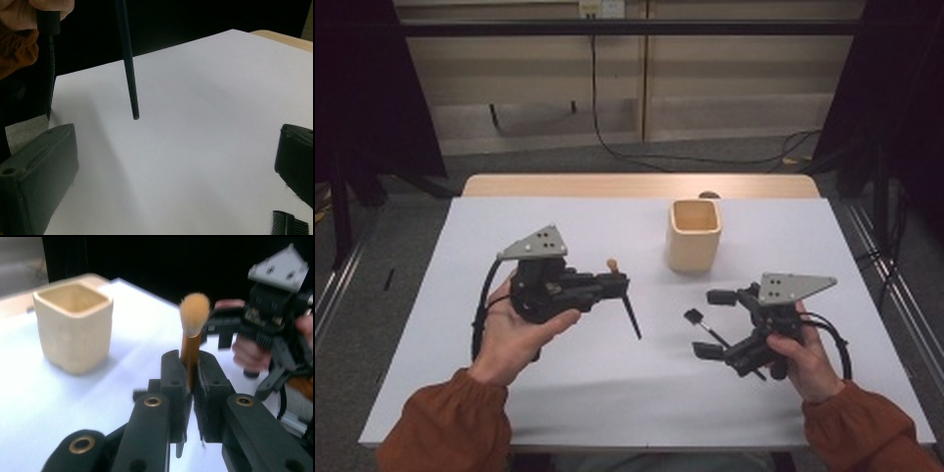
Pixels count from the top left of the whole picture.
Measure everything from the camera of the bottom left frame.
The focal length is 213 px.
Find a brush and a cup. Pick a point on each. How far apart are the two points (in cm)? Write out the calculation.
Brush: pixel (194, 314), depth ≈ 7.5 cm
Cup: pixel (74, 325), depth ≈ 26.4 cm
Offset across the image ≈ 12.6 cm
Depth offset = 26.4 - 7.5 = 18.9 cm
Distance = sqrt(offset across the image^2 + depth offset^2) = sqrt(12.6^2 + 18.9^2) = 22.7 cm
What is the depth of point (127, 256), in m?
1.20
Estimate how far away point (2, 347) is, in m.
0.33
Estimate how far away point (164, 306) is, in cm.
57.7
